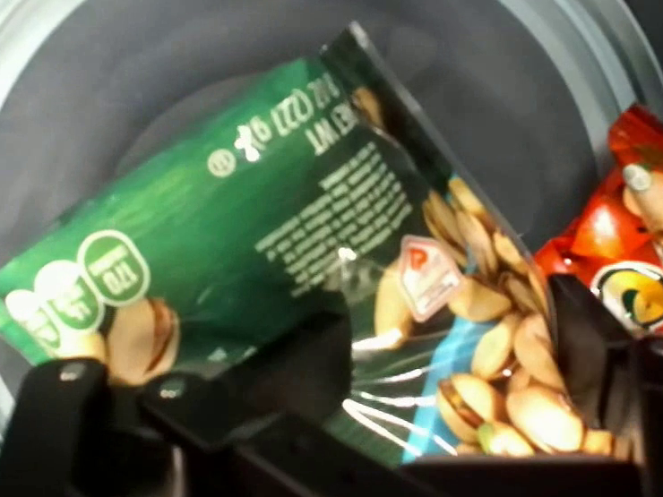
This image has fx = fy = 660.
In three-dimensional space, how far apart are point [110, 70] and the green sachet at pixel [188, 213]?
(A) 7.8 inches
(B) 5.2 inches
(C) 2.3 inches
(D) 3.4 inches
C
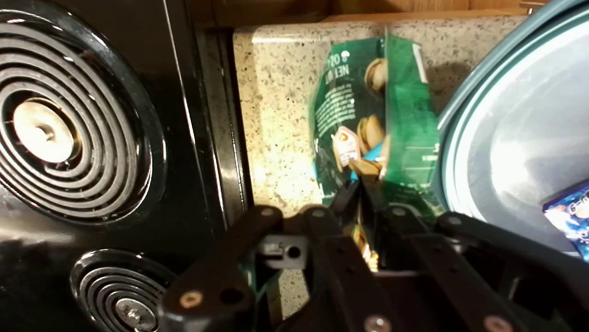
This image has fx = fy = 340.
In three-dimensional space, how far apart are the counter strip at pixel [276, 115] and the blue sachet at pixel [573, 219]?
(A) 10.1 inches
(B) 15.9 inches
A
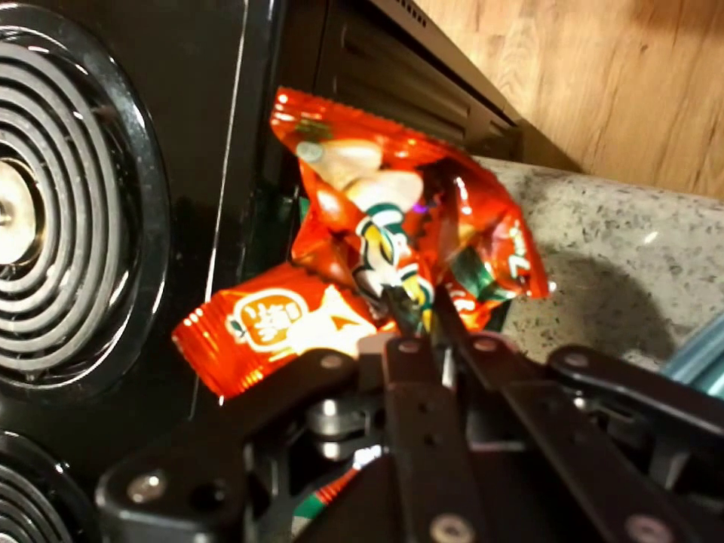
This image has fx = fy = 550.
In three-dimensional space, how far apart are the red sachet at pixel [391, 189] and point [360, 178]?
0.4 inches
